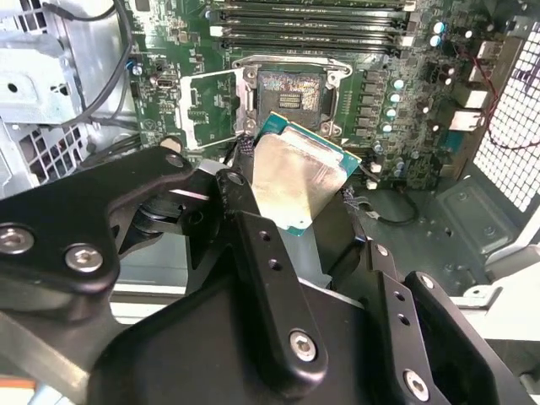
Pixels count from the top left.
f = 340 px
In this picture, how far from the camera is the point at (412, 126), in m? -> 0.314 metres.
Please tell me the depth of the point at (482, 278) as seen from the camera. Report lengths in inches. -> 9.1 inches.
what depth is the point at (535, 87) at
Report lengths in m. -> 0.227 metres.
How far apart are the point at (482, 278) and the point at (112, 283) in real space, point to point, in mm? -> 248 millimetres.
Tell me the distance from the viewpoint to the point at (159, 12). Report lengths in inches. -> 10.4 inches.
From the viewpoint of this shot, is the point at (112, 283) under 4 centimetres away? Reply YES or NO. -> NO.
